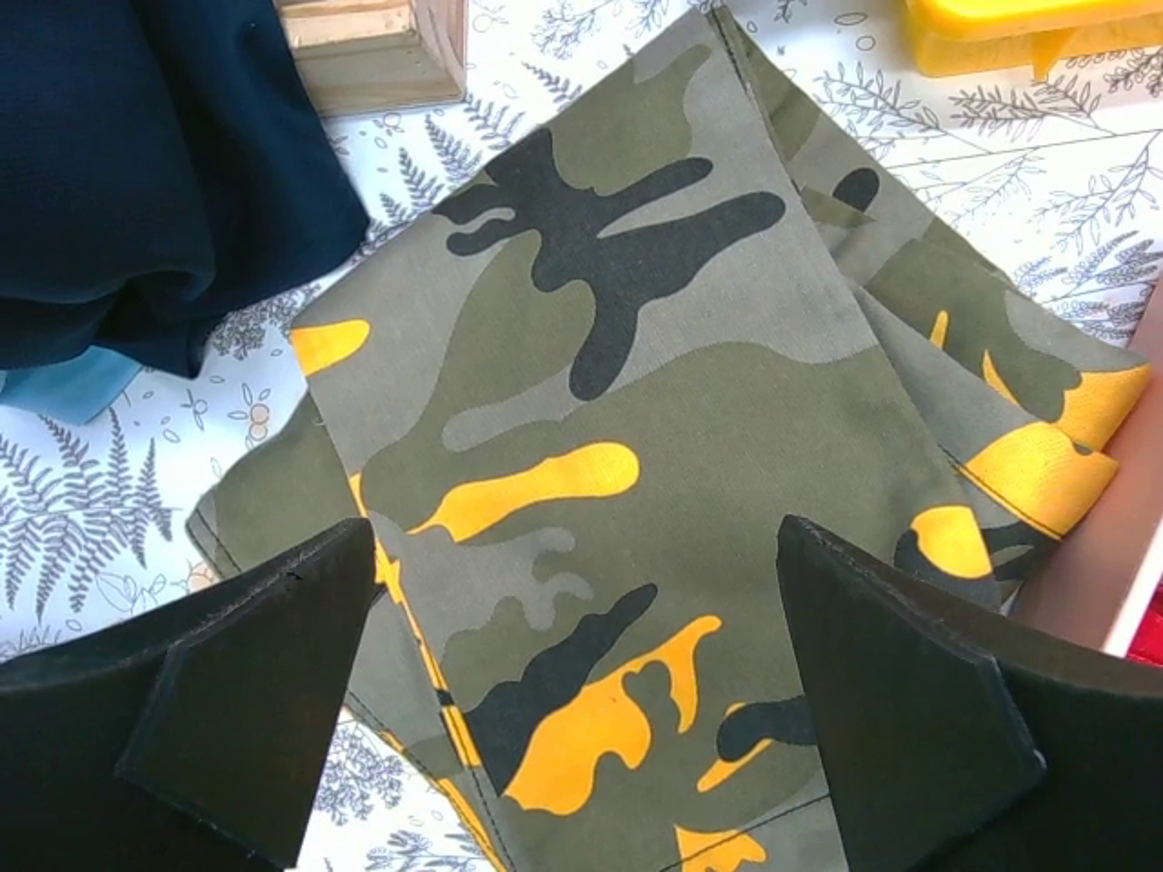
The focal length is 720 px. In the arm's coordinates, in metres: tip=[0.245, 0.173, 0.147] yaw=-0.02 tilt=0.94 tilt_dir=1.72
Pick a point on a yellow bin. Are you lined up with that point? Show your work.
Yellow bin: pixel (958, 37)
Where the gripper would land if it went straight down: (645, 512)
Error right in the image ≈ 0.097 m
Error up in the image ≈ 0.142 m
Image right, in the arm's axes = (cos(yaw), sin(yaw)) = (cos(-0.02), sin(-0.02)) = (1.000, -0.020)
Image up, in the arm's axes = (-sin(yaw), cos(yaw)) = (0.020, 1.000)
Move = error right · image right + error up · image up = 0.097 · (1.000, -0.020) + 0.142 · (0.020, 1.000) = (0.100, 0.140) m
Target = tip + move = (0.245, 0.173) + (0.100, 0.140) = (0.345, 0.313) m
Distance to move = √(0.100² + 0.140²) = 0.172 m
Lined up (within 0.02 m)? 0.172 ≥ 0.02, so no
